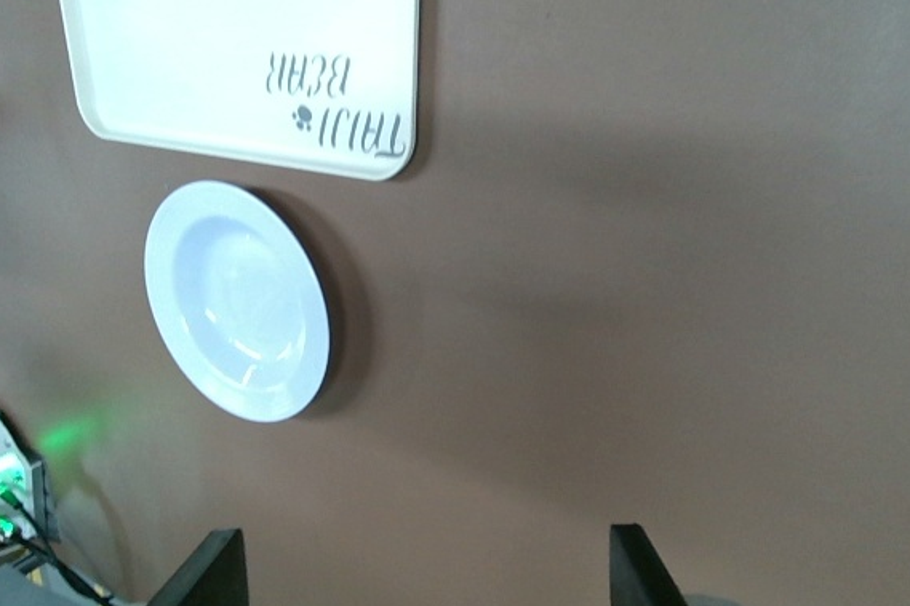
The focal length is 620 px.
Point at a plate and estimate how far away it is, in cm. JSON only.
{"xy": [240, 303], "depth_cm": 57.3}
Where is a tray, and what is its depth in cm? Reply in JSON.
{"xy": [245, 35], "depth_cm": 48.5}
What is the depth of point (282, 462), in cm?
62.7
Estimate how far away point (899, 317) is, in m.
0.339
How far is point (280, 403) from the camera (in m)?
0.553
